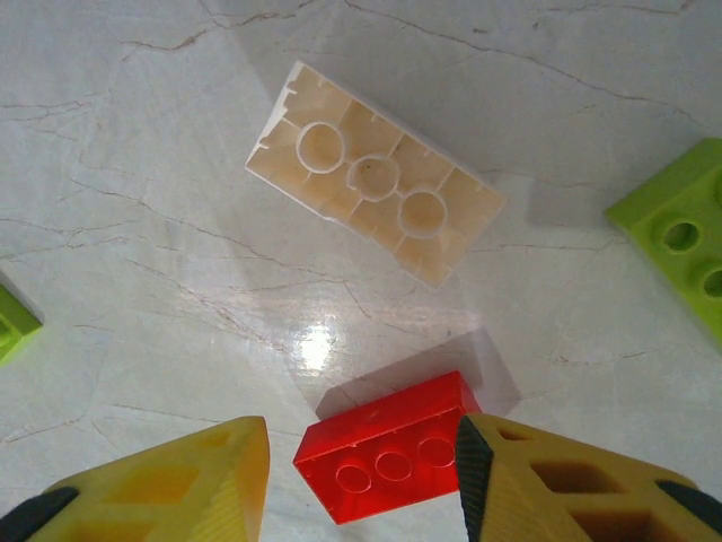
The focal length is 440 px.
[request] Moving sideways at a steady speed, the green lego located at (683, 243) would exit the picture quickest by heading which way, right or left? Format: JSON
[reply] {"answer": "right"}
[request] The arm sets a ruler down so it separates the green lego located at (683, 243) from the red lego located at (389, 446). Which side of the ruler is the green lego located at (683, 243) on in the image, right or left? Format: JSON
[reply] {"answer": "right"}
